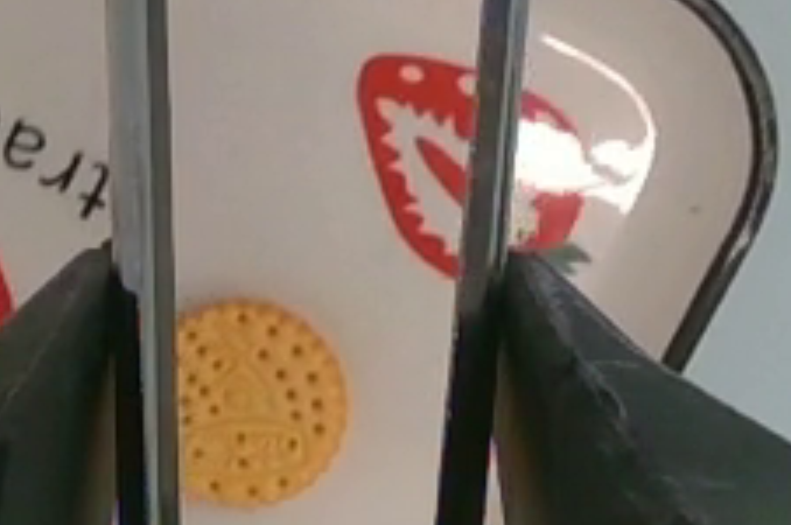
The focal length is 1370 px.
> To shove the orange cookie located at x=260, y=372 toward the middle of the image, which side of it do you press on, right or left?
left
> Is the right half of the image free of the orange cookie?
yes
